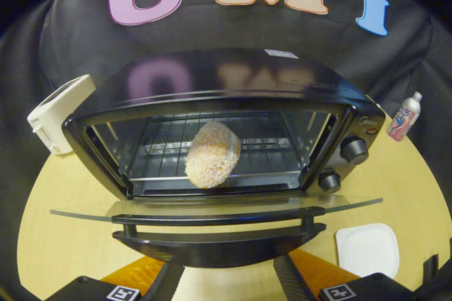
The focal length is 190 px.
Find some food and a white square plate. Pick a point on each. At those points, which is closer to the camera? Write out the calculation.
Food: pixel (213, 154), depth ≈ 19.8 cm
White square plate: pixel (368, 249), depth ≈ 22.7 cm
Depths: 19.8 < 22.7
Closer to the camera: food
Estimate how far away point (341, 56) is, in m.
0.463
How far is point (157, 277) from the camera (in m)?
0.088
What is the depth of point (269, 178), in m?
0.278
